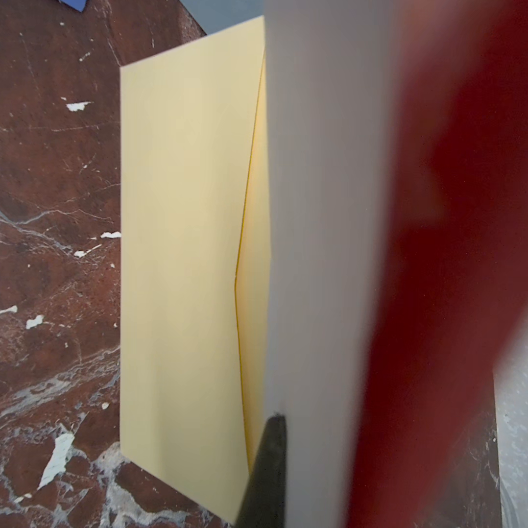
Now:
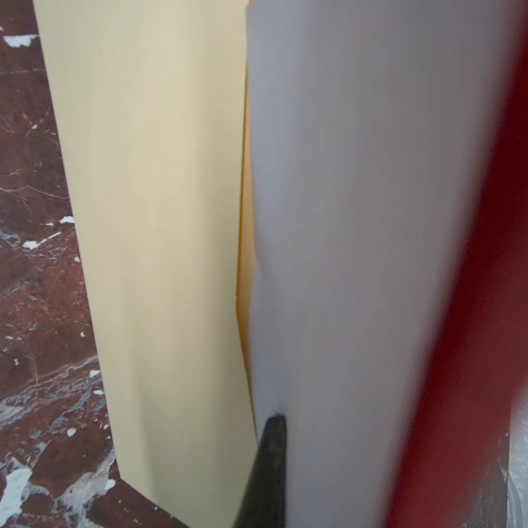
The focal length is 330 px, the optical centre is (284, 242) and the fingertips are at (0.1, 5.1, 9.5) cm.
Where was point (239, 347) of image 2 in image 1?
[236, 340]
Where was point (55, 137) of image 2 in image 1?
[101, 173]
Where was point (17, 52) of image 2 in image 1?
[75, 114]
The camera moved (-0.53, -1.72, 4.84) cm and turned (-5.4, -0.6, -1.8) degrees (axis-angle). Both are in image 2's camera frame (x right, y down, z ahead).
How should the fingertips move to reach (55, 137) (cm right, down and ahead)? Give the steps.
In image 1: (101, 173)
Lens distortion: small
Corrected for the turn = (101, 173) rotated by (5.4, 0.6, 1.8) degrees = (104, 134)
Parallax in x = 104 - 55 = 49 px
Pixels from centre = 104 - 284 = -180 px
Depth = (focal length × move right - pixels from centre × move ahead) / parallax = (330 × (-0.53) - (-180) × 4.84) / 49 = (-174.9 - (-871.2)) / 49 = 696.3 / 49 = 14.2 cm
Right of the camera ≈ -9.9 cm
Down from the camera ≈ -4.2 cm
From the fingertips = (right, down, depth) - fingertips = (-9.9, -4.2, 14.2) - (0.1, 5.1, 9.5) = (-10.0, -9.3, 4.7) cm
Between the fingers? no
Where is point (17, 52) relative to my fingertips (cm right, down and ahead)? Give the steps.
In image 1: (75, 114)
Lens distortion: small
Corrected for the turn = (75, 114) rotated by (5.4, 0.6, 1.8) degrees = (76, 71)
Parallax in x = 76 - 17 = 59 px
Pixels from centre = 76 - 284 = -208 px
Depth = (focal length × move right - pixels from centre × move ahead) / parallax = (330 × (-0.53) - (-208) × 4.84) / 59 = (-174.9 - (-1006.72)) / 59 = 831.82 / 59 = 14.1 cm
Right of the camera ≈ -11.4 cm
Down from the camera ≈ -7.6 cm
From the fingertips = (right, down, depth) - fingertips = (-11.4, -7.6, 14.1) - (0.1, 5.1, 9.5) = (-11.5, -12.7, 4.6) cm
Between the fingers? no
